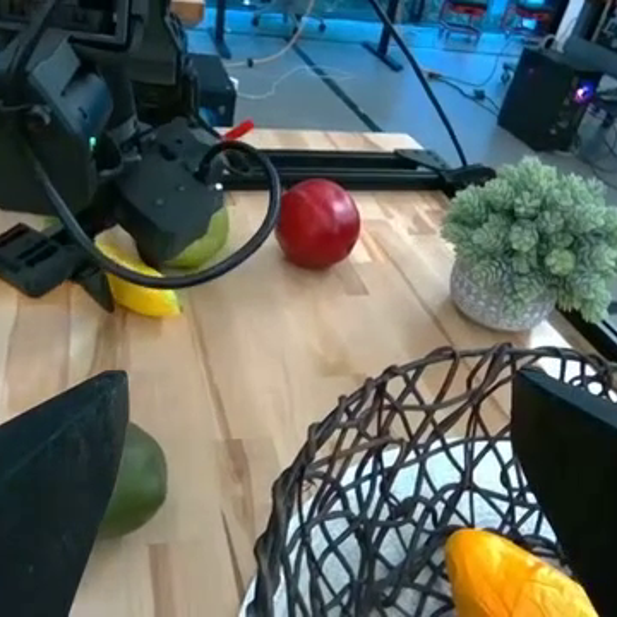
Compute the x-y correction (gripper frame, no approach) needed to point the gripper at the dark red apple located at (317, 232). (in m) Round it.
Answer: right 0.03 metres, then down 0.06 metres
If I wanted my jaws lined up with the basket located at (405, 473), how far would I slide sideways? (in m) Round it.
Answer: right 0.06 metres
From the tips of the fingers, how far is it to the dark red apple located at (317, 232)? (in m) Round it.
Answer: 0.40 metres
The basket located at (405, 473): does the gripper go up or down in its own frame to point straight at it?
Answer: down
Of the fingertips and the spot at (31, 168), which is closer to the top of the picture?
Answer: the spot at (31, 168)
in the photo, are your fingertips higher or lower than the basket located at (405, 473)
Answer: higher
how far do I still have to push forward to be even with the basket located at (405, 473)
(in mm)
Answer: 166 millimetres
